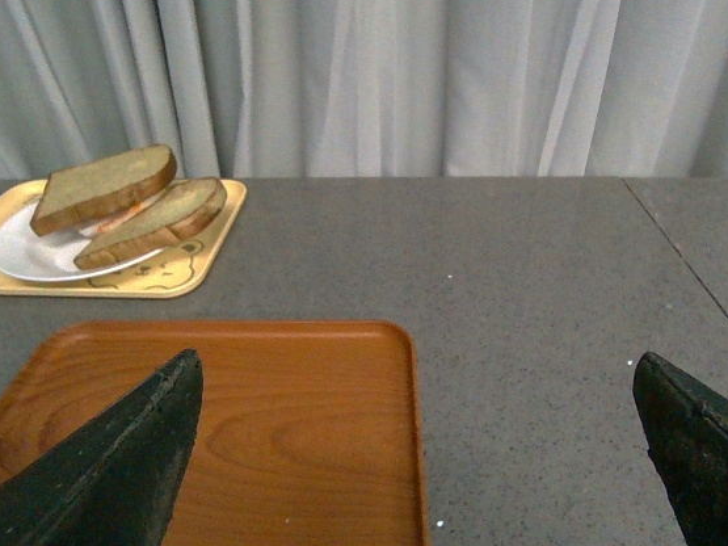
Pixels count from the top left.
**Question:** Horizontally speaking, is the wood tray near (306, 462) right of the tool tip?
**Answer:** no

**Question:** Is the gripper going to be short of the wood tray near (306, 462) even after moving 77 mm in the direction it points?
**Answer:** yes

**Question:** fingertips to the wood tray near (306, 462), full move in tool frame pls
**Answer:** left: 54 mm, down: 225 mm and forward: 151 mm

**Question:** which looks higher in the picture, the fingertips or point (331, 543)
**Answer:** the fingertips

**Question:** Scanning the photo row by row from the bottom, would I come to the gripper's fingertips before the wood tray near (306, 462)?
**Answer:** no

